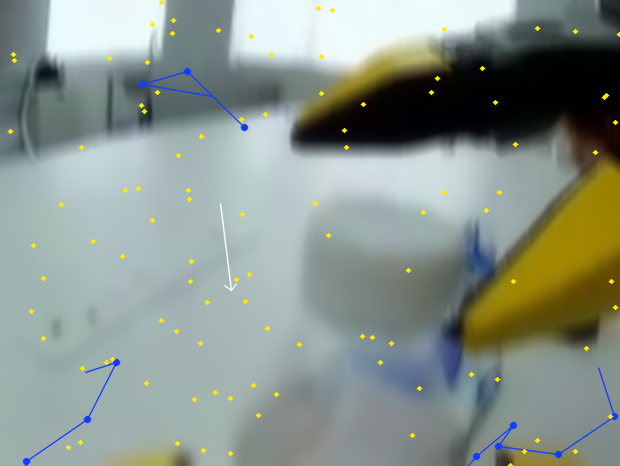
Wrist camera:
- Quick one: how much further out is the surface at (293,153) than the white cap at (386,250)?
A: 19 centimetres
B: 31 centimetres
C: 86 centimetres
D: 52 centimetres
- C
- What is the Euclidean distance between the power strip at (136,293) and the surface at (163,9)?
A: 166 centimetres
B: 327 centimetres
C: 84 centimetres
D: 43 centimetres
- B
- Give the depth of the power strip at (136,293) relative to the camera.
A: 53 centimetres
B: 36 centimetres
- B
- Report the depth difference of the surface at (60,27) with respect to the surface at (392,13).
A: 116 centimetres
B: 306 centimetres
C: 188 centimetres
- A
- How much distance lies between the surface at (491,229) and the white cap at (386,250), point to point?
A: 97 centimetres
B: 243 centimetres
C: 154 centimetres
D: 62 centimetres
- D
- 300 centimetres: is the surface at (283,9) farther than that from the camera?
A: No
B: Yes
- A
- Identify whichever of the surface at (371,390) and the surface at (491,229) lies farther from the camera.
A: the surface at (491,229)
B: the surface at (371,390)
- A
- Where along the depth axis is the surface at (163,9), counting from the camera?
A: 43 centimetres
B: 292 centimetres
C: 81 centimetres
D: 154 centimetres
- B
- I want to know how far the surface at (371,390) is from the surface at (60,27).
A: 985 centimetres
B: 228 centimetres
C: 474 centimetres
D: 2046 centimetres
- C
